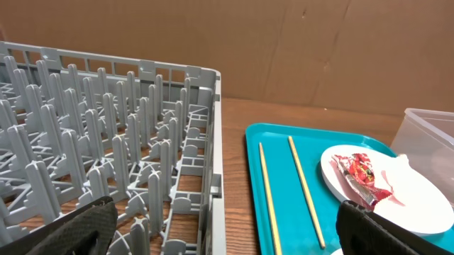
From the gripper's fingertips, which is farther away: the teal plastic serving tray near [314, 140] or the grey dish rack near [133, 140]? teal plastic serving tray
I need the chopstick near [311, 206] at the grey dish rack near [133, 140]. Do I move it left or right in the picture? left
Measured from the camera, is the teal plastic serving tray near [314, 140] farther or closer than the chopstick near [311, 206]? farther
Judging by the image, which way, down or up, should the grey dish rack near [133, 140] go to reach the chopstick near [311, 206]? down
